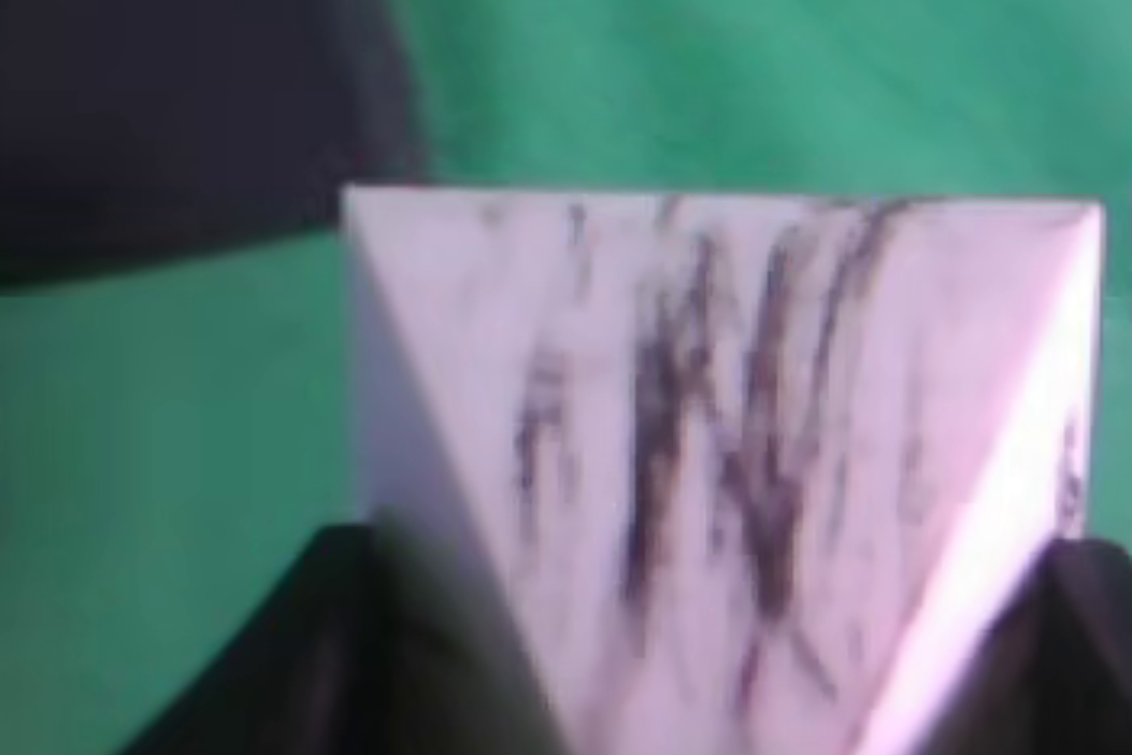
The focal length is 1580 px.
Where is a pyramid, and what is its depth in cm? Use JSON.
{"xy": [720, 469], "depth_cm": 9.9}
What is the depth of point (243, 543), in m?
0.29
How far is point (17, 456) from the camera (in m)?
0.28
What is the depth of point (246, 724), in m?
0.09
